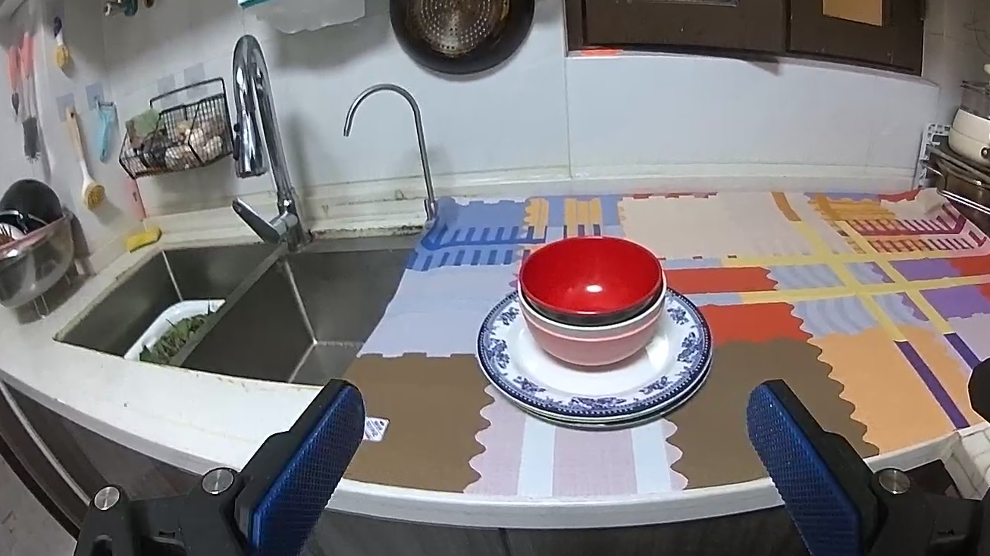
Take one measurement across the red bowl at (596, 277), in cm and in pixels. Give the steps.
True size: about 12.2 cm
Edge pixels: (519, 280), (662, 280)
Apparent size = 662 - 519 = 143 px
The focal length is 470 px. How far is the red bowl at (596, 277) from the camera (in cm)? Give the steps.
Distance from the camera = focal length * true size / apparent size = 470 * 12.2 / 143 = 40.1 cm
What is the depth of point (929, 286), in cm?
48.4
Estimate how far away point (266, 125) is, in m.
0.63
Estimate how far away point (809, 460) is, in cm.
7.6
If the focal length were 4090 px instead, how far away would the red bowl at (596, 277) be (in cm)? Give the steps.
Distance from the camera = focal length * true size / apparent size = 4090 * 12.2 / 143 = 348.9 cm
